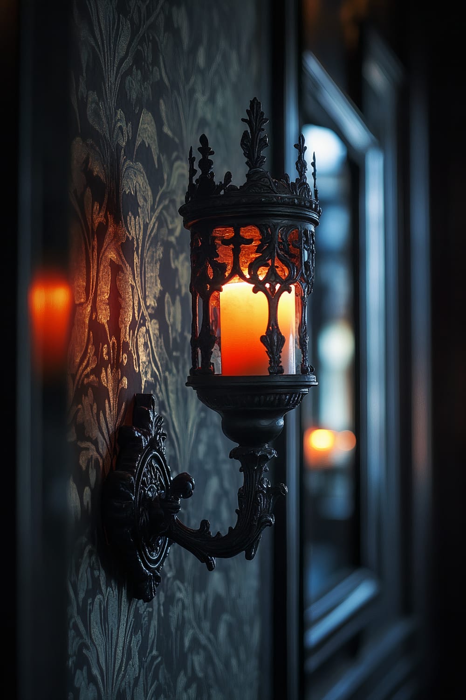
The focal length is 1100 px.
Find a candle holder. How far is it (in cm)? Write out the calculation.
Pixel: (226, 357)
Edges: (149, 598), (257, 101)
Apparent span = √((257 − 149)² + (598 − 101)²) = 509 px
Physical span ≈ 39.5 cm
Distance = focal length × physical span / apparent span = 1100 × 39.5 / 509 = 85.4 cm
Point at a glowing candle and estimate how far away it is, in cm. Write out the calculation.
Pixel: (250, 330)
Edges: (245, 282), (260, 374)
Apparent span = √((260 − 245)² + (374 − 282)²) = 93 px
Physical span ≈ 7.1 cm
Distance = focal length × physical span / apparent span = 1100 × 7.1 / 93 = 84.0 cm
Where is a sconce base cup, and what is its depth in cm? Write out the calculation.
Pixel: (252, 402)
Edges: (203, 402), (299, 402)
Apparent span = 299 − 203 = 96 px
Physical span ≈ 7.4 cm
Distance = focal length × physical span / apparent span = 1100 × 7.4 / 96 = 84.8 cm
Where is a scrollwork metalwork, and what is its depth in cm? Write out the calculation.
Pixel: (265, 250)
Edges: (255, 99), (270, 372)
Apparent span = √((270 − 255)² + (372 − 99)²) = 273 px
Physical span ≈ 21.0 cm
Distance = focal length × physical span / apparent span = 1100 × 21.0 / 273 = 84.6 cm
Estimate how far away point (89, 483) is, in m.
0.85
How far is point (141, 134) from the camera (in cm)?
95.3
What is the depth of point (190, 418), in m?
1.05
